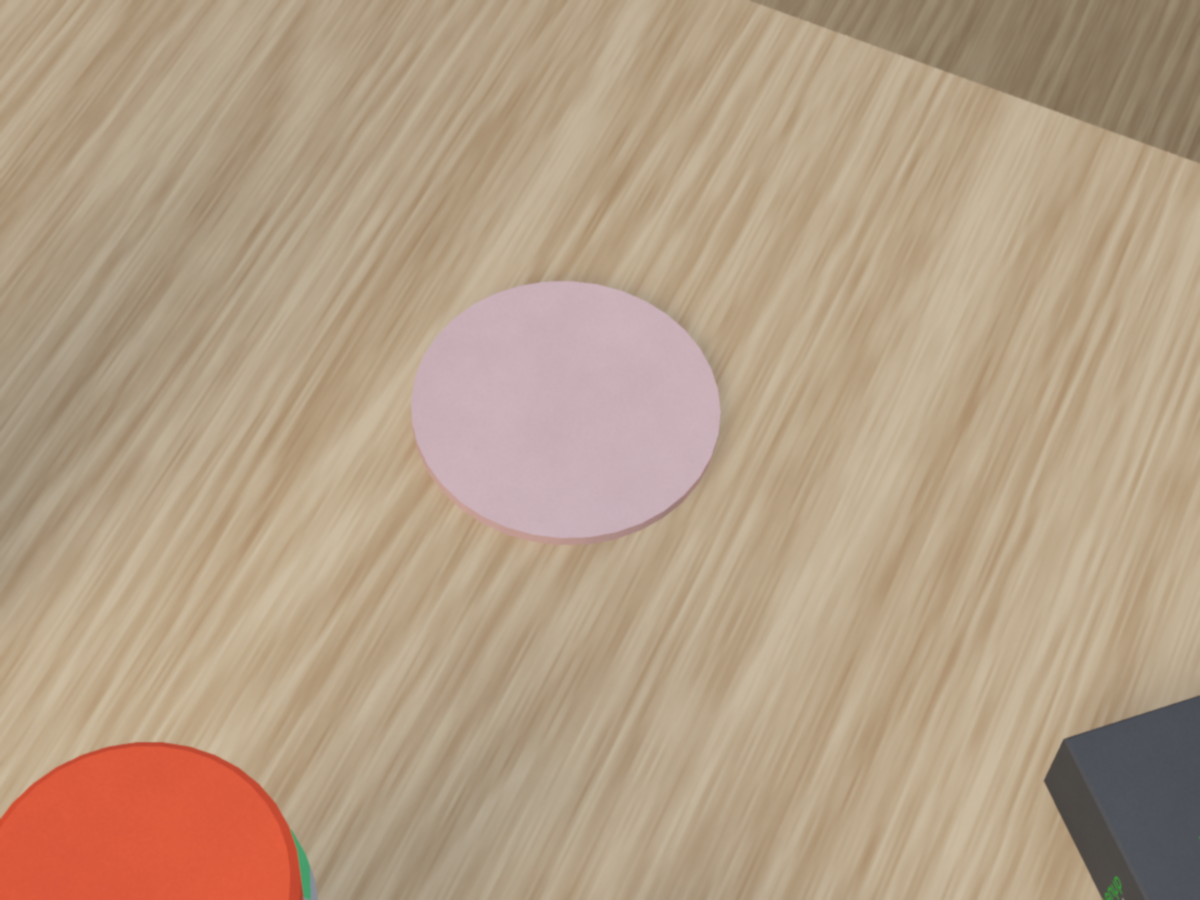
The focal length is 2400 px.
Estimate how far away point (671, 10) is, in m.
0.796
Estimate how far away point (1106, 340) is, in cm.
73.1
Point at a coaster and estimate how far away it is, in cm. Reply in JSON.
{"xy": [565, 413], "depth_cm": 70.2}
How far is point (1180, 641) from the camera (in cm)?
67.5
